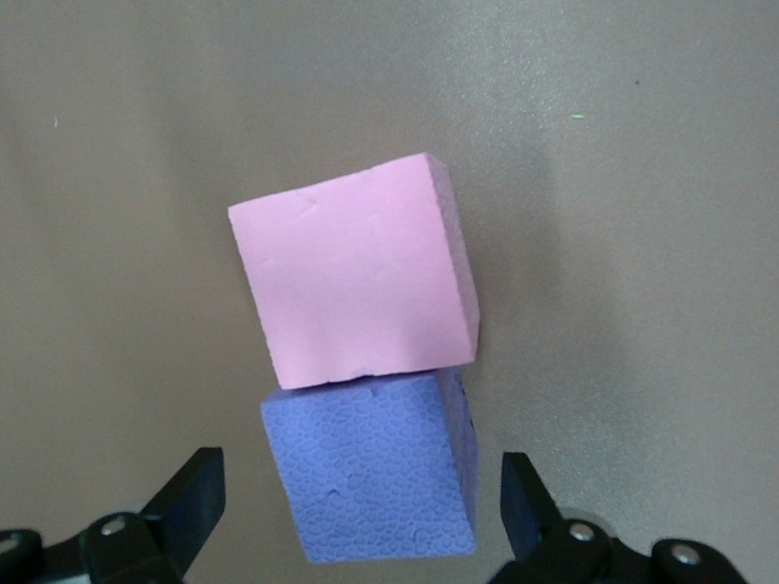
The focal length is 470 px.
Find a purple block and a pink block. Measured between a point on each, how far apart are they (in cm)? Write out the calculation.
Purple block: at (377, 455), depth: about 14.6 cm
Pink block: at (356, 260), depth: about 13.4 cm
Offset across the image: about 6.0 cm
Depth offset = 14.6 - 13.4 = 1.2 cm
Distance = sqrt(offset across the image^2 + depth offset^2) = sqrt(6.0^2 + 1.2^2) = 6.1 cm
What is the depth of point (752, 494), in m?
0.18
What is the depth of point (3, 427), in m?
0.26
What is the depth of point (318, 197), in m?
0.13
